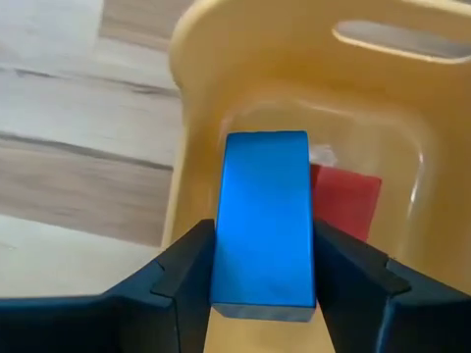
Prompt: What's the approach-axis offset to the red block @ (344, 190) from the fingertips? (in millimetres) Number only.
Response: 33

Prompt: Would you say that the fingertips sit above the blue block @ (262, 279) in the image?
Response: yes

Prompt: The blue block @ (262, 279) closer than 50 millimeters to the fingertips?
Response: yes

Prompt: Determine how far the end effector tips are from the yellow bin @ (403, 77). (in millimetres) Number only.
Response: 85

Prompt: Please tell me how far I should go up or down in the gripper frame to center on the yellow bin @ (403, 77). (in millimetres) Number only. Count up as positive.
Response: 48

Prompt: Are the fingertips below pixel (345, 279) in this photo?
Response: no

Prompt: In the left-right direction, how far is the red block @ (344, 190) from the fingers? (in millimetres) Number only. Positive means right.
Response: 38

